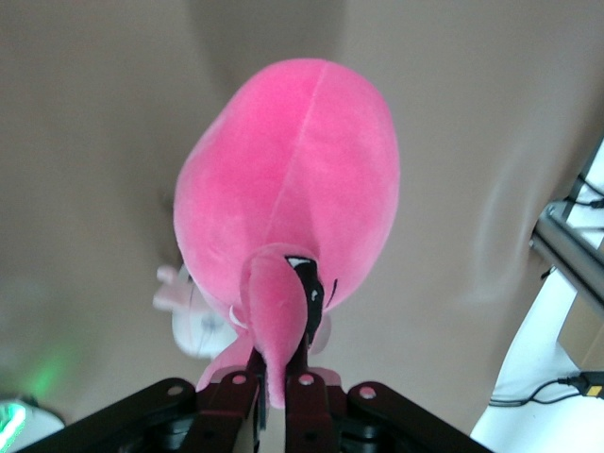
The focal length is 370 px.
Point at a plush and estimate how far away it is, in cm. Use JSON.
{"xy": [286, 197], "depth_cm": 17.0}
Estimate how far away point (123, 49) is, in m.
0.403
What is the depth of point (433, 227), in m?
0.528
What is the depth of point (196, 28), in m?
0.389
